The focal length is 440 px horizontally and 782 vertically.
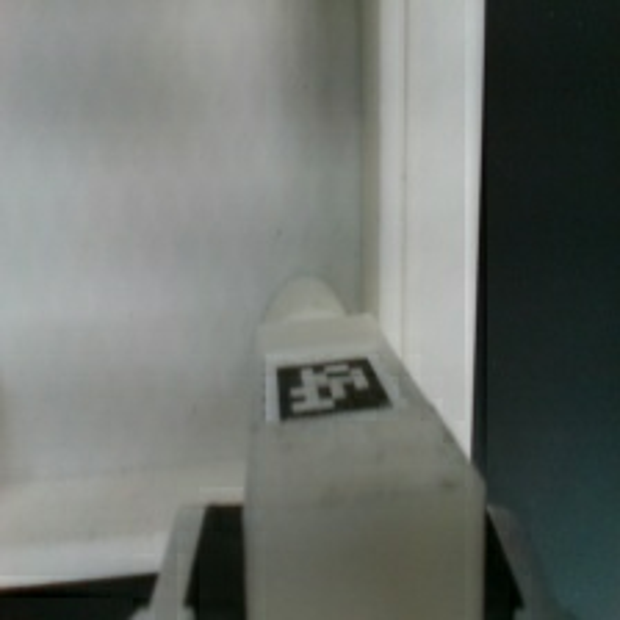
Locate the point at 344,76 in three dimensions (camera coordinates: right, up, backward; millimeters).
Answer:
(10, 42, -141)

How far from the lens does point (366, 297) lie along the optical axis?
5.63 inches

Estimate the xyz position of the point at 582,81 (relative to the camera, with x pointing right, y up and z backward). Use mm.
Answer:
(91, 43, -149)

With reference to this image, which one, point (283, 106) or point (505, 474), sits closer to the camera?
point (283, 106)

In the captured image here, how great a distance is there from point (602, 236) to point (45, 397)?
195 millimetres

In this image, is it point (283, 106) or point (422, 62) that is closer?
point (422, 62)

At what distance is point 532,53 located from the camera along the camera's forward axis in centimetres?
14.7

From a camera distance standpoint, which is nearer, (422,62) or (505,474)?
(422,62)

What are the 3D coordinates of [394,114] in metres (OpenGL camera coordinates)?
(0.022, 0.029, -0.119)

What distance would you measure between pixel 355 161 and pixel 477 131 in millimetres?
39

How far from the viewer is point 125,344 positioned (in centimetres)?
14.5

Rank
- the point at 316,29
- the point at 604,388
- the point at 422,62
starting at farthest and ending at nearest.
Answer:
the point at 604,388 → the point at 316,29 → the point at 422,62

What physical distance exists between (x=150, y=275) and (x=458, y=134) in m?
0.10

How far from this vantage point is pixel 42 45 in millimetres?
132

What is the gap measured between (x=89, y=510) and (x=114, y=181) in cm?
5.8

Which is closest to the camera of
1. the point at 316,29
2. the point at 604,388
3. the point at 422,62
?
the point at 422,62

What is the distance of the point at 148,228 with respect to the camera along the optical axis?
0.14 metres

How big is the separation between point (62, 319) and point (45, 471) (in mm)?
31

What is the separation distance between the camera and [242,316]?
0.485 ft

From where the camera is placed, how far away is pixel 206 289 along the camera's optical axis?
0.15 m

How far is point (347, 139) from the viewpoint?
0.14m

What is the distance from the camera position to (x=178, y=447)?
15.1 cm

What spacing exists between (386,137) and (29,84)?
0.11 m
